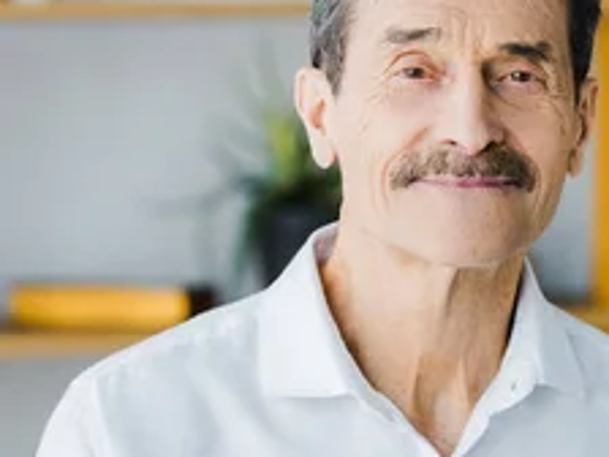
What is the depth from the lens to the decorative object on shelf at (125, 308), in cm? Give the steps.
Edges: (7, 304), (213, 306)
True span parallel to the image plane ≈ 29.2 cm
Span in pixels = sqrt((213 - 7)^2 + (306 - 304)^2) = 206 px
Focal length ≈ 2550 px
Distance from the camera = focal length * true span / span in pixels = 2550 * 29.2 / 206 = 361.5 cm
